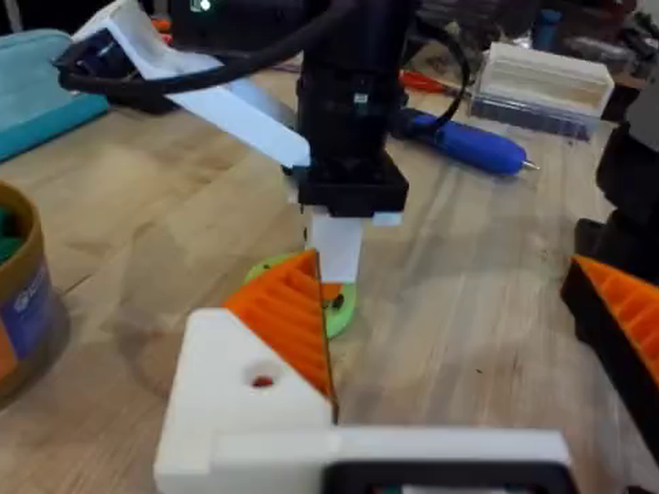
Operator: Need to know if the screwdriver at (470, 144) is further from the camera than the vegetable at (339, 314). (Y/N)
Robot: Y
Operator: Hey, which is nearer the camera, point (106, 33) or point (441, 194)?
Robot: point (106, 33)
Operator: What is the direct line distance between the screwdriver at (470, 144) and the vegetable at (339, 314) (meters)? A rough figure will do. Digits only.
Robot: 0.35
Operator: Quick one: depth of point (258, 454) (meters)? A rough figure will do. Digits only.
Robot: 0.09
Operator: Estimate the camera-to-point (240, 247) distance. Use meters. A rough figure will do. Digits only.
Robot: 0.45
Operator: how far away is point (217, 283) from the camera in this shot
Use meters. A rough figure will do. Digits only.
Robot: 0.41
